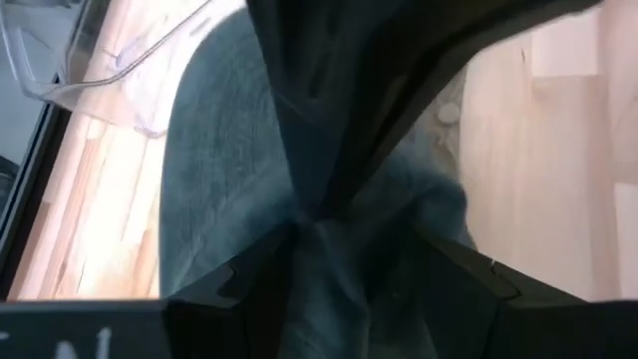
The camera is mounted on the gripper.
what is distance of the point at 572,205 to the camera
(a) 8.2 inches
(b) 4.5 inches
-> (a)
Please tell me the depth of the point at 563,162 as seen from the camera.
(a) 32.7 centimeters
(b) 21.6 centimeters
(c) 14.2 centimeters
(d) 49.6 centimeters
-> (b)
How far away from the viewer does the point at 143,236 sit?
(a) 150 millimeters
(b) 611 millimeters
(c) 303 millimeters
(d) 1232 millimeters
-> (c)
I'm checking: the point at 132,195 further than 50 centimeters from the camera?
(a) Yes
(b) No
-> (b)
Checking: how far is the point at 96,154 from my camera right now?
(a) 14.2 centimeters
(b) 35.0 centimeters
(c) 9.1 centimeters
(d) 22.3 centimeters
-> (b)
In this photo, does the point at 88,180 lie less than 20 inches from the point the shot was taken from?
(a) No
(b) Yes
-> (b)
